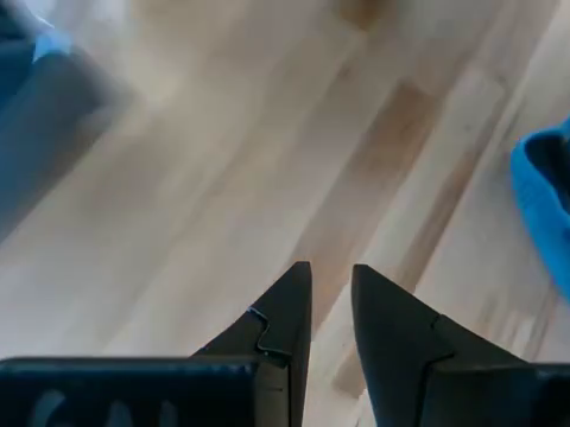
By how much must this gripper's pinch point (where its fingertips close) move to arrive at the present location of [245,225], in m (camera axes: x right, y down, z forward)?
(-0.042, -0.011, 0.156)

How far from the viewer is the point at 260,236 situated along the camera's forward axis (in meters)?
0.264

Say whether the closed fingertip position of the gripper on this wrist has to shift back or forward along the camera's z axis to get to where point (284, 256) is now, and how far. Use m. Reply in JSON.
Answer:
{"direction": "forward", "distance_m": 0.153}

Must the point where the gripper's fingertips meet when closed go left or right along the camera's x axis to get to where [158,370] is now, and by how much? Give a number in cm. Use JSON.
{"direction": "left", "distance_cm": 2.7}

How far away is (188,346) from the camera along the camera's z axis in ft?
0.790

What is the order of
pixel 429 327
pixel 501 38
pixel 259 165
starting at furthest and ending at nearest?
pixel 501 38
pixel 259 165
pixel 429 327

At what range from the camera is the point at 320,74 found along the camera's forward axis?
30.3cm

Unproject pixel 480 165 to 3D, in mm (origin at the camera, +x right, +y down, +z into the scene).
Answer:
(154, -38, 295)

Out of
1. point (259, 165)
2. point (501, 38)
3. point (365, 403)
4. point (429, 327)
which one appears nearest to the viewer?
point (429, 327)

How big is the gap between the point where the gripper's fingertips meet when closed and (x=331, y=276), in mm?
155

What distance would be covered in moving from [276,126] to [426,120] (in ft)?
0.397

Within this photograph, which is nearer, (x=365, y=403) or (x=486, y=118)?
(x=365, y=403)

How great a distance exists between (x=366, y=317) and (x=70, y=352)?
0.707 feet

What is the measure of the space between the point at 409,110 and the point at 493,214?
10.4cm

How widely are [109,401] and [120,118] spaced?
10.83 inches

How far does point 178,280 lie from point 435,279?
0.176m

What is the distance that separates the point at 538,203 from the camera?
0.251 metres

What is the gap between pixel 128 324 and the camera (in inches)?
9.50

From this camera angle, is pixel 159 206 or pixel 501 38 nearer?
pixel 159 206

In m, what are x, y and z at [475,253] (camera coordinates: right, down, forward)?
(0.141, 0.029, 0.275)

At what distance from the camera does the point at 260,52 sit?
303 millimetres

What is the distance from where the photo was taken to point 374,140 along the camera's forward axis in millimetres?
292

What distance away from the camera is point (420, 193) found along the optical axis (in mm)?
284

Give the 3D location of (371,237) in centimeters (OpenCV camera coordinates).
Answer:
(6.1, 1.7, 27.1)

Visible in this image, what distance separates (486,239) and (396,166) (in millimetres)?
86

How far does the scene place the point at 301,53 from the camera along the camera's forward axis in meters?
0.306

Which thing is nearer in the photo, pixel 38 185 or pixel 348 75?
pixel 38 185
